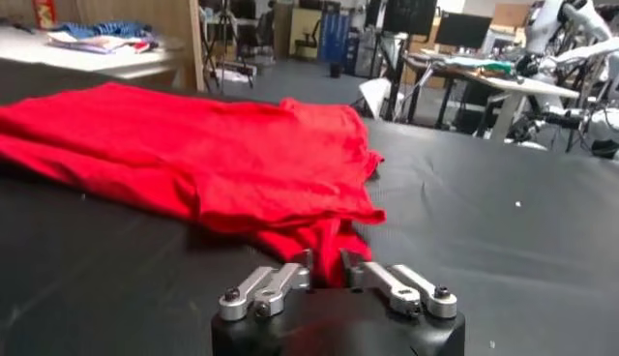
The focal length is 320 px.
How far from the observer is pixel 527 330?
207mm

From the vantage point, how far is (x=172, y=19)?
1407 mm

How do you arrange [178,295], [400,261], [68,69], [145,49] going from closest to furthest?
[178,295]
[400,261]
[68,69]
[145,49]

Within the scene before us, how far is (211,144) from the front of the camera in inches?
15.51

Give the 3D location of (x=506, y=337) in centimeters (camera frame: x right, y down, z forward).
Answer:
(12.4, 9.7, 20.0)

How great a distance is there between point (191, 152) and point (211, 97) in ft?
0.951

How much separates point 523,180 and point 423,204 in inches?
7.36

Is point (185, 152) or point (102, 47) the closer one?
point (185, 152)

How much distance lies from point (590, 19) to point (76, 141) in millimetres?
2763

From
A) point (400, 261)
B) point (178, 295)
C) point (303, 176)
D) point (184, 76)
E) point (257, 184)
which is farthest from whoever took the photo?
point (184, 76)

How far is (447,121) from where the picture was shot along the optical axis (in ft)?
11.838

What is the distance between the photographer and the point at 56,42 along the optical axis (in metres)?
0.929

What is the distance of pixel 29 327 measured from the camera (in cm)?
17.5

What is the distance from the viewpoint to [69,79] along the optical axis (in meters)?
0.616

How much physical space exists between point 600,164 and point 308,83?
184.91 inches

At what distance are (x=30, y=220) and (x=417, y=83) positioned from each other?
2.070 metres

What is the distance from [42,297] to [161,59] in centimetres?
105.2

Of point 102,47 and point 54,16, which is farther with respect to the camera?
point 54,16

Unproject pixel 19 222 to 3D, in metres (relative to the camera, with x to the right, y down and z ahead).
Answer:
(-0.230, 0.030, 0.249)

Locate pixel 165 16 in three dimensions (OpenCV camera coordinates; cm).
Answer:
(-64.5, -73.7, 139.9)

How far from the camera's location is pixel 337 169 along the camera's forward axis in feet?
1.235

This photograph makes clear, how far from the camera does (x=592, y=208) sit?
37.3 cm
